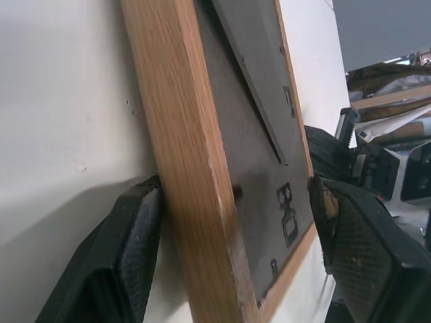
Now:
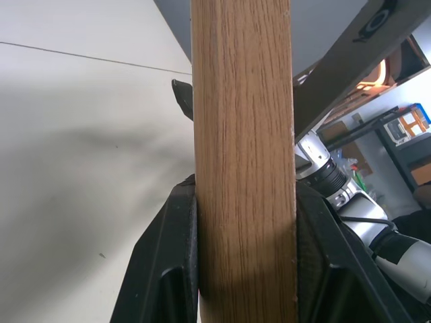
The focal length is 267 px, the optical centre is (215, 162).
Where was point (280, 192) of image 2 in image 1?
moved
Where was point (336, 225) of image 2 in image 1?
on the gripper
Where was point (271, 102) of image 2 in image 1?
moved
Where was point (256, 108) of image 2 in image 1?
moved
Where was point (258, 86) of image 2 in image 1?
moved
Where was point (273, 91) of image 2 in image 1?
moved
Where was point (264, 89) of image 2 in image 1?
moved
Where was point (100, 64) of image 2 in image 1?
out of view
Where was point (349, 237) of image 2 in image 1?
on the gripper
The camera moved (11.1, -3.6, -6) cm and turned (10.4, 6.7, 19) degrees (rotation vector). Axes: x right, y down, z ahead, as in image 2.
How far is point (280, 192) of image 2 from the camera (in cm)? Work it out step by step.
In image 1: it moved, so can't triangulate
Depth by eye: about 7.1 cm
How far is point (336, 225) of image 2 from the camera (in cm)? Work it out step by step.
In image 1: it moves with the camera, so can't triangulate
Depth by eye: about 6.4 cm
